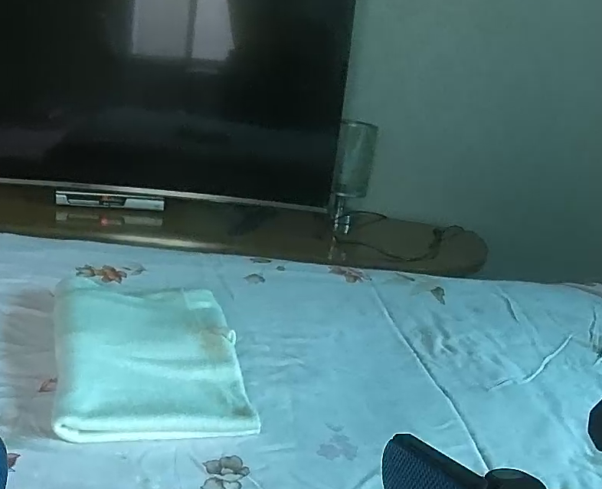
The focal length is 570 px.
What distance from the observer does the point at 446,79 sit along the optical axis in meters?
1.60

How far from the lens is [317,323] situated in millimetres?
748

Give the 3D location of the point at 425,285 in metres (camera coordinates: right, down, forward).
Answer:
(0.214, 0.066, 0.964)

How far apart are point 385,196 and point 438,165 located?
188 millimetres

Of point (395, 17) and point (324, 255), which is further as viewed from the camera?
point (395, 17)

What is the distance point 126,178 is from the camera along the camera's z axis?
134.9 centimetres

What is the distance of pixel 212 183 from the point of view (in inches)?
54.13

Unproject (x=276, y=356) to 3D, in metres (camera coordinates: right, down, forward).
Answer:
(-0.027, 0.127, 0.646)

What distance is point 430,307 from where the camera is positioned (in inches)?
34.54

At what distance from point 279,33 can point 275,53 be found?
1.93 inches

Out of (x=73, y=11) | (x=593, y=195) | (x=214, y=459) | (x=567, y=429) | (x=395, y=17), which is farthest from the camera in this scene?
(x=593, y=195)

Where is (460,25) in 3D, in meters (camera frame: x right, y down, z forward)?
(0.484, -0.637, 1.548)

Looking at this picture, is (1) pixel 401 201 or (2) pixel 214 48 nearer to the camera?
(2) pixel 214 48

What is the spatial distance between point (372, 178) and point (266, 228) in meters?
0.42

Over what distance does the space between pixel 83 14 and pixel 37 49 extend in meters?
0.14

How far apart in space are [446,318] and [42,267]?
23.78 inches

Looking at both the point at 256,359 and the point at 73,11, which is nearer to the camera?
the point at 256,359

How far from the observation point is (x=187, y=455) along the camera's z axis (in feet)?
1.48

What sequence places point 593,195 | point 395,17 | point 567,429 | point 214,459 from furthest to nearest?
point 593,195
point 395,17
point 567,429
point 214,459

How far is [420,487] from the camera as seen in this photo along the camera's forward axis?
11.8cm

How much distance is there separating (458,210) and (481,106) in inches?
12.74

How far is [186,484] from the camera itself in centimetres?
41.6

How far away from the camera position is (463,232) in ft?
5.52
